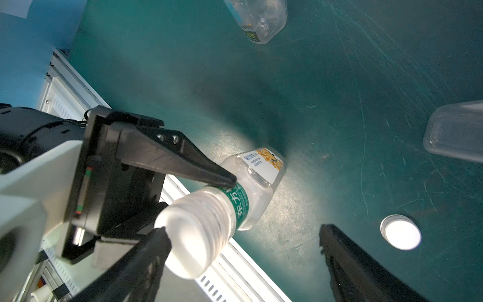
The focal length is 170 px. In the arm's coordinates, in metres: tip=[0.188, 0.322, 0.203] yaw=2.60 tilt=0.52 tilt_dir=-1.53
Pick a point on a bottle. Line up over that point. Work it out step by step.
Bottle: at (202, 219)
Spot straight below the gripper: (264, 195)
Offset right in the picture: about -0.021 m
Offset up in the picture: about 0.010 m, ignoring height (the point only appears below the landing spot because of the viewpoint)
Picture right, in the arm's axes = (cos(yaw), sin(yaw)) = (cos(2.60), sin(2.60)) = (-0.857, 0.516)
Picture up, in the arm's axes = (-sin(yaw), cos(yaw)) = (-0.516, -0.857)
Move = offset right * picture right + offset up * picture up = -0.021 * (-0.857, 0.516) + 0.010 * (-0.516, -0.857) = (0.013, -0.019) m
Goal = tip + move = (0.188, 0.322) + (0.013, -0.019) = (0.201, 0.303) m
Distance to move = sqrt(0.013^2 + (-0.019)^2) = 0.023 m
Already lined up (within 0.02 m)? 0.023 >= 0.02, so no
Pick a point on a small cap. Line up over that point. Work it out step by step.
Small cap: at (400, 231)
Spot straight below the gripper: (264, 195)
Offset right in the picture: about 0.162 m
Offset up in the picture: about -0.066 m
Picture right, in the arm's axes = (cos(yaw), sin(yaw)) = (cos(2.60), sin(2.60)) = (-0.857, 0.516)
Picture up, in the arm's axes = (-sin(yaw), cos(yaw)) = (-0.516, -0.857)
Move = offset right * picture right + offset up * picture up = 0.162 * (-0.857, 0.516) + (-0.066) * (-0.516, -0.857) = (-0.105, 0.140) m
Goal = tip + move = (0.188, 0.322) + (-0.105, 0.140) = (0.083, 0.462) m
Distance to move = sqrt((-0.105)^2 + 0.140^2) = 0.175 m
Already lined up (within 0.02 m)? 0.175 >= 0.02, so no
